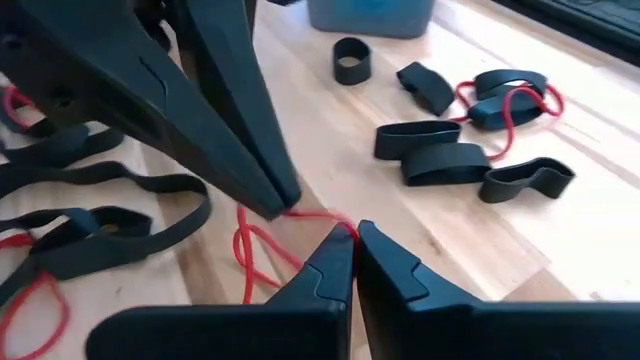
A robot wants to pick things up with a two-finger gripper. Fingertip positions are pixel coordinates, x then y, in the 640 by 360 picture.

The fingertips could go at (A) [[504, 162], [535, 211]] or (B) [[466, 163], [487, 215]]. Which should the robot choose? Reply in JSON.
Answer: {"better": "A", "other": "blocked"}

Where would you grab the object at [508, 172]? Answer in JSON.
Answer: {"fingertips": [[505, 161], [533, 212]]}

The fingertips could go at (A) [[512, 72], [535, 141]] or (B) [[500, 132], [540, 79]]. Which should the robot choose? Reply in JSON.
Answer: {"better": "A", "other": "slips"}

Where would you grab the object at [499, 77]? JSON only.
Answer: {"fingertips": [[470, 124], [546, 90]]}

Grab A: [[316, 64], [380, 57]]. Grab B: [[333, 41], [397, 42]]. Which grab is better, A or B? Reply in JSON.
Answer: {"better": "A", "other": "misses"}

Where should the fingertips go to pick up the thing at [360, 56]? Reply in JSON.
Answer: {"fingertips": [[320, 67], [382, 64]]}

